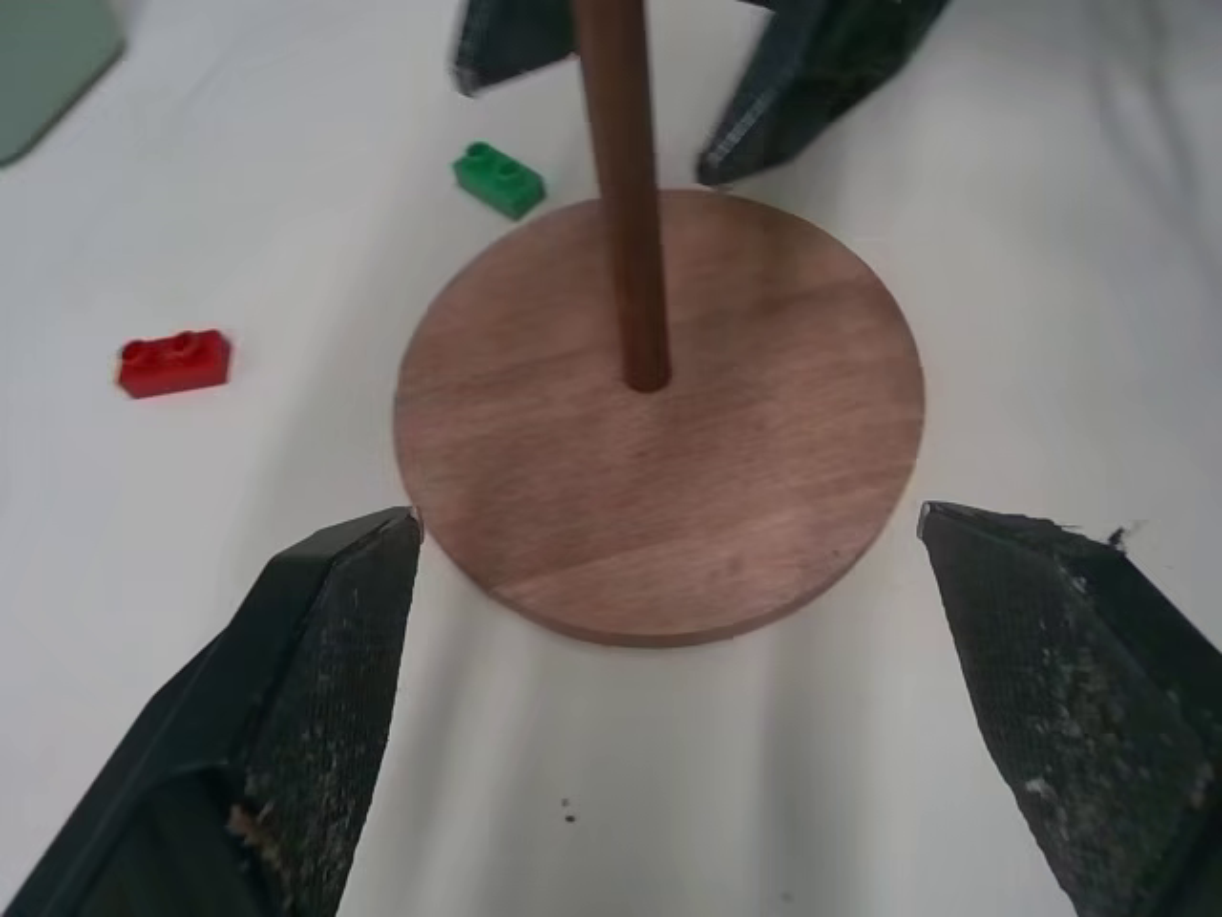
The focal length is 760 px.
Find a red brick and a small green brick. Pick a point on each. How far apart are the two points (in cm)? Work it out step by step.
Red brick: pixel (174, 360), depth ≈ 23.1 cm
Small green brick: pixel (501, 178), depth ≈ 25.0 cm
Difference in the image plane ≈ 11.6 cm
Depth difference = 25.0 − 23.1 = 1.9 cm
Total distance = √(difference in the image plane² + depth difference²) = √(11.6² + 1.9²) = 11.8 cm
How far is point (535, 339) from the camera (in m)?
0.215
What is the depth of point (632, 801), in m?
0.165
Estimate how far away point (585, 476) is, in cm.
19.2
